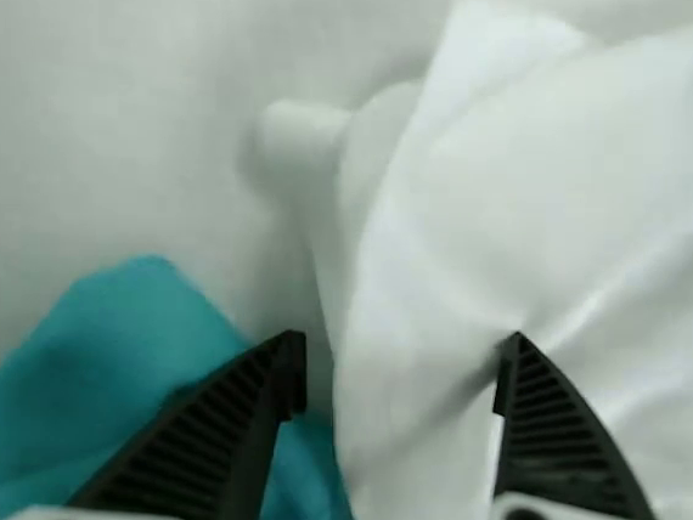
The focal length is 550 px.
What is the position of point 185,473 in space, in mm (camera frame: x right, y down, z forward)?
(-26, 34, 86)

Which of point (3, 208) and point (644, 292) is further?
point (644, 292)

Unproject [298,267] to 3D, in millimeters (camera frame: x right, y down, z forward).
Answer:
(-10, 2, 116)

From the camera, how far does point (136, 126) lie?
10.5cm

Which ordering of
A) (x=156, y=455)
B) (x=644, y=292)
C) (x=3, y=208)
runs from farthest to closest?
(x=644, y=292) > (x=3, y=208) > (x=156, y=455)

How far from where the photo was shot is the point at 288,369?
0.115 meters

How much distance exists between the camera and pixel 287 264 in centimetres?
11.5

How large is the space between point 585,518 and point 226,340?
0.244ft

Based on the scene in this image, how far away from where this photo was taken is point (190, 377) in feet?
0.367

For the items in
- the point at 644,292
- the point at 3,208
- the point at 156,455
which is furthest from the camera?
the point at 644,292

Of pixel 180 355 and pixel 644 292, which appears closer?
pixel 180 355

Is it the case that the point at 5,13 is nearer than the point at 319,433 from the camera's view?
Yes

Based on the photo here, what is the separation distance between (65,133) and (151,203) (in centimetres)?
2.0

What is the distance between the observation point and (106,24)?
0.098 metres

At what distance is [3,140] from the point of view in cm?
10.5

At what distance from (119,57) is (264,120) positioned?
0.092ft

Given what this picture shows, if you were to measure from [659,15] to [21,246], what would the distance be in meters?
0.130

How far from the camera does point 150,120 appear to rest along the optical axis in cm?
10.4

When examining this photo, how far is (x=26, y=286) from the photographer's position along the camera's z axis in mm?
115

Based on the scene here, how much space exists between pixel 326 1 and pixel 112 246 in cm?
6.4

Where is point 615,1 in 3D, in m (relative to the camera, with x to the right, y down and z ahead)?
(0.048, -0.046, 0.099)

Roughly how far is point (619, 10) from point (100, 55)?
94 millimetres

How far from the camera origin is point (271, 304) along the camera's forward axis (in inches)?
4.66
